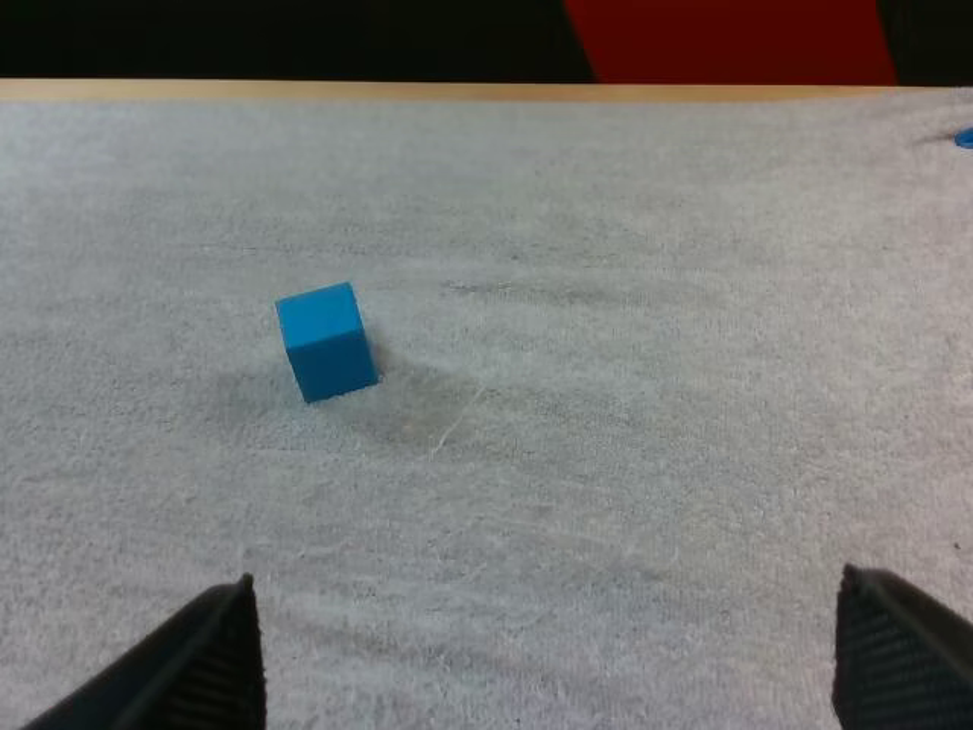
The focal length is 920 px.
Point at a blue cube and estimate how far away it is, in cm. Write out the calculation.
Position in the image: (327, 342)
Endpoints: (311, 291), (341, 394)
Apparent span = sqrt((341 - 311)^2 + (394 - 291)^2) = 107 px
True span: about 5.6 cm
Depth = focal length * true span / apparent span = 920 * 5.6 / 107 = 48.1 cm
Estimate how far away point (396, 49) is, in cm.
99.8
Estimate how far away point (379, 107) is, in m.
0.72
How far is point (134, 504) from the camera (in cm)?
44.1
